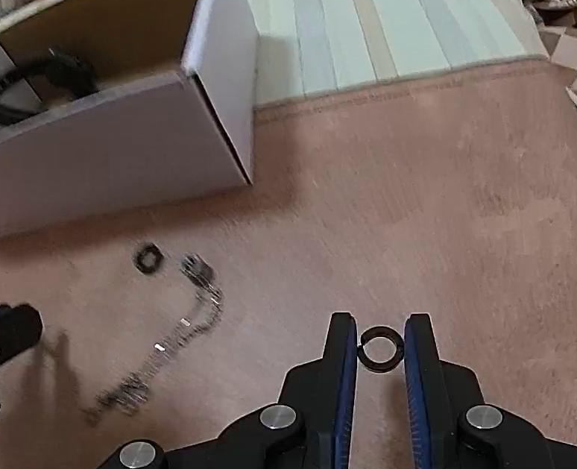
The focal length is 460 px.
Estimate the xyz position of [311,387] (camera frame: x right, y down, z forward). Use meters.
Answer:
(0.004, 0.031, 0.089)

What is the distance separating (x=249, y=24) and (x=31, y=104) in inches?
6.68

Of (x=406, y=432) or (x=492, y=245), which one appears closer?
(x=406, y=432)

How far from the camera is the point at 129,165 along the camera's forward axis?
190mm

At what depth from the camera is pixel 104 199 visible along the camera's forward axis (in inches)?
8.30

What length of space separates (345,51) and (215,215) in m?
0.116

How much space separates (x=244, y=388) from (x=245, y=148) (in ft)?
0.343

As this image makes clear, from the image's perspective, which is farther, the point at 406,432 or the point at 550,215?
the point at 550,215

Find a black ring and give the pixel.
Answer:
[381,364]

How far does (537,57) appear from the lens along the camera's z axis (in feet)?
0.678

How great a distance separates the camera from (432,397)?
80 mm

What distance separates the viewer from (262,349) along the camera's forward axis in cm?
17.0

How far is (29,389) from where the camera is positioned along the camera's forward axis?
0.187m

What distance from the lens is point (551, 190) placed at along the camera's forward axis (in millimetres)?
170

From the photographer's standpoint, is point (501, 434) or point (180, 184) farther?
point (180, 184)

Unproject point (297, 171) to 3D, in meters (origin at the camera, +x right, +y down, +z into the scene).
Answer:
(0.004, -0.028, 0.207)

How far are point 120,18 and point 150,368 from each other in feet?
0.655

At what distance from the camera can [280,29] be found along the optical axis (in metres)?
0.264
